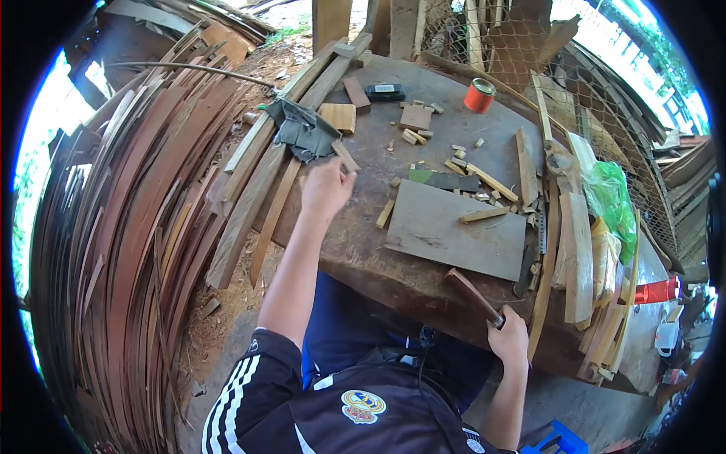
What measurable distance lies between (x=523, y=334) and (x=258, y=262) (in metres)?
0.558

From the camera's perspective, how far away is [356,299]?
0.623 meters

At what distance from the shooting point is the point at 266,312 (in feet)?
1.158

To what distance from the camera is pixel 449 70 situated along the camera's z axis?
70.3 cm

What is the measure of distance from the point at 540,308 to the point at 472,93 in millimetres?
576

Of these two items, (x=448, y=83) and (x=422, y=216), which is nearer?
(x=422, y=216)

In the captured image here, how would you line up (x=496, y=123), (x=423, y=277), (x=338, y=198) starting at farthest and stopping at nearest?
(x=496, y=123), (x=423, y=277), (x=338, y=198)

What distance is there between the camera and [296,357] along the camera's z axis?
326 mm

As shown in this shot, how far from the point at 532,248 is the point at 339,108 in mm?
582

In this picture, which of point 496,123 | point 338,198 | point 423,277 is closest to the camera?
point 338,198

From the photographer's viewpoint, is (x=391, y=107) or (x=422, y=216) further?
(x=391, y=107)

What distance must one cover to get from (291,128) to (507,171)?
0.551 meters

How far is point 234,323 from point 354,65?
1.417 meters

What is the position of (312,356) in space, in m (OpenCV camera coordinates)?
(-0.141, 0.311, 0.520)

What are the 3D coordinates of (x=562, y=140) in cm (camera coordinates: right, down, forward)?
(71.8, -34.4, 57.3)

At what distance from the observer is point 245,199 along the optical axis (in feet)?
1.514

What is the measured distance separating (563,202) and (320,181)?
53.7cm

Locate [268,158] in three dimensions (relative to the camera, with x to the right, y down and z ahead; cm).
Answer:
(-22.8, -17.6, 48.4)

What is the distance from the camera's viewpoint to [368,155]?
0.520 metres

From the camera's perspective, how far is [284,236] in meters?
0.476

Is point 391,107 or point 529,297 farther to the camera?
point 391,107

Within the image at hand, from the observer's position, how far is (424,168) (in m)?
0.507

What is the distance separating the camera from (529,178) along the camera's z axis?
46.9cm
